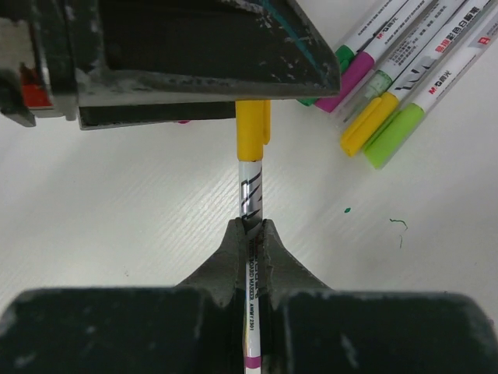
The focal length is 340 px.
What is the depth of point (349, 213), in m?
0.207
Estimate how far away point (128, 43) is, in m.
0.076
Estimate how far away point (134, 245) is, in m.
0.246
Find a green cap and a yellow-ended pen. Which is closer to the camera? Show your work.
Green cap: at (381, 148), depth ≈ 19.3 cm
Yellow-ended pen: at (253, 111), depth ≈ 13.3 cm
Comparison: 13.3 < 19.3
Answer: yellow-ended pen
